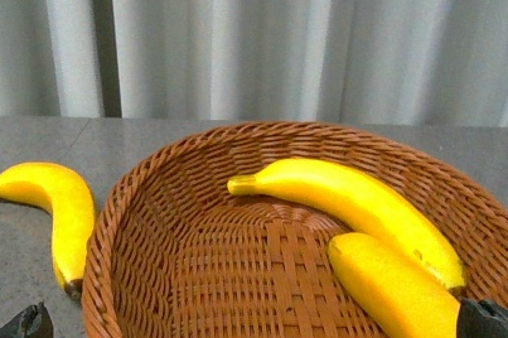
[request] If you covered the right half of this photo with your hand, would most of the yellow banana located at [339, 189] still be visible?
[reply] No.
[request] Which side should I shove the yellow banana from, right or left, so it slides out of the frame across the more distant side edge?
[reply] Right.
